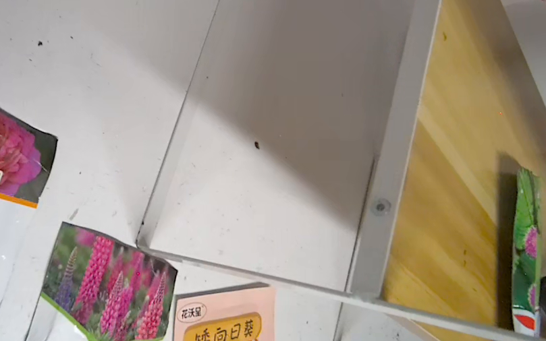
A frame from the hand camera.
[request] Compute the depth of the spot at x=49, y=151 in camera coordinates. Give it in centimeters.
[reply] Approximately 24.1 cm.
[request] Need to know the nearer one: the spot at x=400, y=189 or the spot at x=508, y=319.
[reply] The spot at x=400, y=189.
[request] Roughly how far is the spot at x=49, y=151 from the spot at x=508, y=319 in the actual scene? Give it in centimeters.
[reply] Approximately 30.0 cm.
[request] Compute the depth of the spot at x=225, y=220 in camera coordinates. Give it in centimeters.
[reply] Approximately 36.8 cm.
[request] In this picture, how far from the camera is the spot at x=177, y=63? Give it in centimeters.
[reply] Approximately 32.6 cm.
